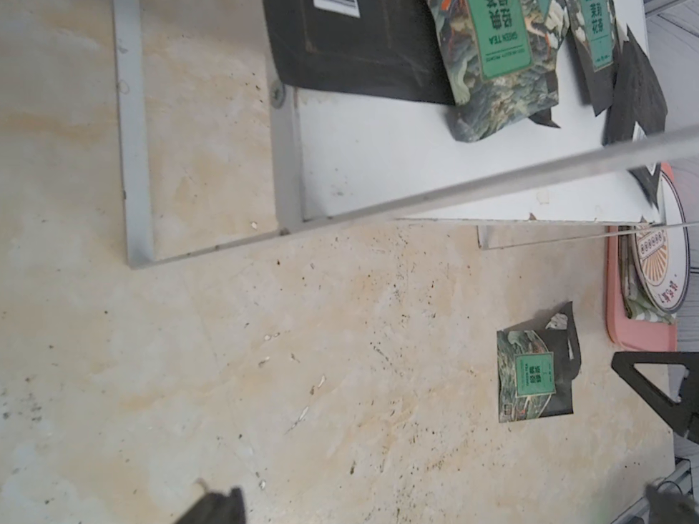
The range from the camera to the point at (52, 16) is 0.249 meters.
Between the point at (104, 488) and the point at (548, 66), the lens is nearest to the point at (548, 66).
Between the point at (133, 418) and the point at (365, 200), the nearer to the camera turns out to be the point at (365, 200).
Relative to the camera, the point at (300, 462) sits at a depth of 0.313 meters.
